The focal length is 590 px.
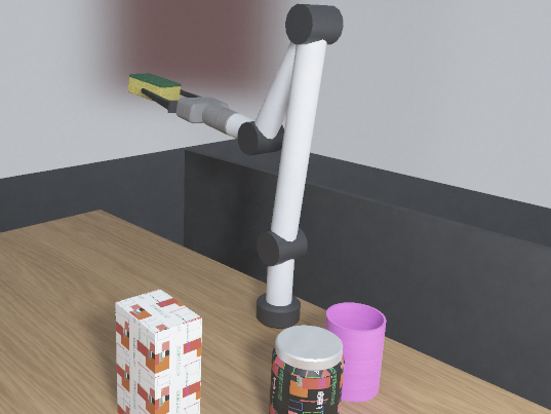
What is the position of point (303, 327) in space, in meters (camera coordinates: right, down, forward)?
(0.034, 0.151, 0.765)

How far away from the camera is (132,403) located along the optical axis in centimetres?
73.1

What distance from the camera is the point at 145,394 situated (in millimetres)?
702

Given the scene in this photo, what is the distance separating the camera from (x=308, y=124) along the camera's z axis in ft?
2.931

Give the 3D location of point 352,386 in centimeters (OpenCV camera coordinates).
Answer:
(10.3, 24.1, 82.4)

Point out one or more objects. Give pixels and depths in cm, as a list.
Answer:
- jar (306, 387): 70.2 cm
- sponge (154, 85): 118.5 cm
- mug (358, 347): 80.5 cm
- box (158, 368): 67.6 cm

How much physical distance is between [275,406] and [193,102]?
580 millimetres

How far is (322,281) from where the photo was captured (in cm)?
145.9

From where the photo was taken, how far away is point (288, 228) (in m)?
0.957

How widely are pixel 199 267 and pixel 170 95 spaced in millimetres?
359

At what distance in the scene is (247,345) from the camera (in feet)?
3.106

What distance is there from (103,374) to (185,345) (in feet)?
0.729

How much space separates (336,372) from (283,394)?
0.068 metres

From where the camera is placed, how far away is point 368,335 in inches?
31.57

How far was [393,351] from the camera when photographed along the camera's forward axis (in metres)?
0.959

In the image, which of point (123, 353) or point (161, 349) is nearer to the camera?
point (161, 349)
